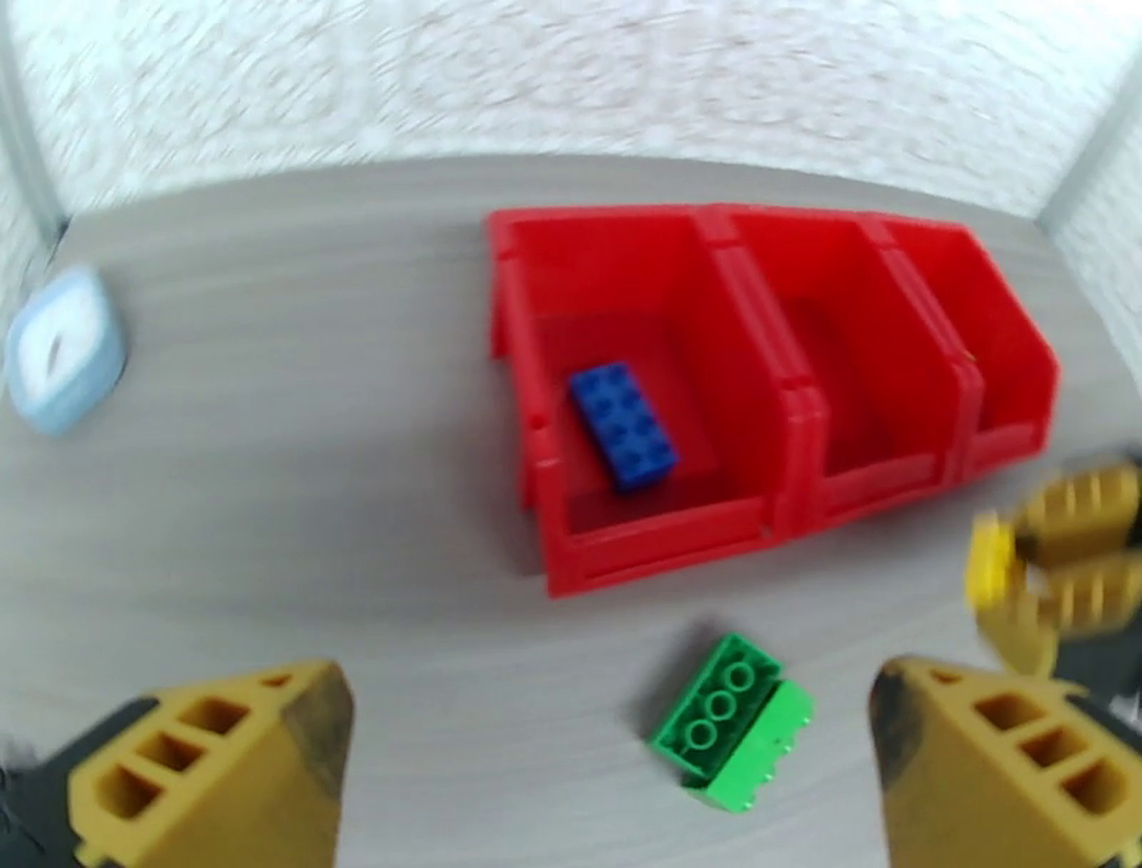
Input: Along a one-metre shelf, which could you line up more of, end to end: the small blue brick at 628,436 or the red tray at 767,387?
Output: The small blue brick.
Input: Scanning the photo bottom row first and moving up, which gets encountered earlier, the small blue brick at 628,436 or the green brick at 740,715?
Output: The green brick.
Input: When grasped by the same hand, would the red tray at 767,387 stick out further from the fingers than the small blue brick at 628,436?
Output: Yes.
